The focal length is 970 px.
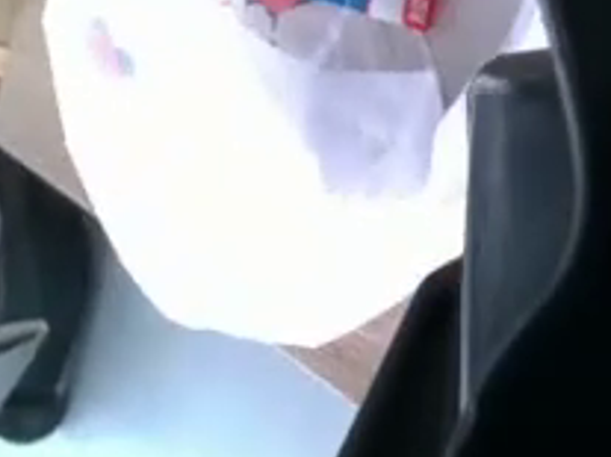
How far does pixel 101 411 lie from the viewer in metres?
2.02

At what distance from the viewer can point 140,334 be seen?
1949mm

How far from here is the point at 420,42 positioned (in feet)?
1.32

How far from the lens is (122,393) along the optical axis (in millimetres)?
1968

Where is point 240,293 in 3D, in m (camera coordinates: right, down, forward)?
(-0.022, 0.024, 0.377)

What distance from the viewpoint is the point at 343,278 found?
35.7 cm

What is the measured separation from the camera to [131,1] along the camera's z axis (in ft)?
1.35

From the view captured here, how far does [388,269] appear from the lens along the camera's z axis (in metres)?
0.35

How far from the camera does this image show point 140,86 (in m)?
0.42

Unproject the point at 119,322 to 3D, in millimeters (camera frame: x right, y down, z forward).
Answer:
(-345, 187, 2010)

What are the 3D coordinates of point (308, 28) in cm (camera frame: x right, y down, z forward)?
(0.4, -8.3, 42.8)

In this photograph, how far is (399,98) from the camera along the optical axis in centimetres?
39.8
